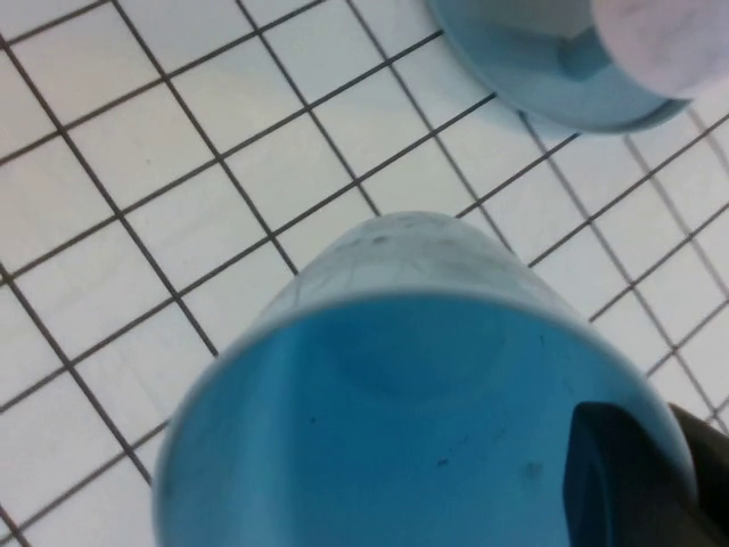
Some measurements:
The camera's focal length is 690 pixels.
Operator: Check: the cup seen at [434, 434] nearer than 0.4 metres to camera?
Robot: yes
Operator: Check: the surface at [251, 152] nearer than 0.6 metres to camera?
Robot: yes
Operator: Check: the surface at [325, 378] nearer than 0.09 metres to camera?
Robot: no
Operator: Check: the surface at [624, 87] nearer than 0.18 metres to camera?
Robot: no
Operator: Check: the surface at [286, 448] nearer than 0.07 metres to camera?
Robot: no
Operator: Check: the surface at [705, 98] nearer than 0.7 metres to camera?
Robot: yes
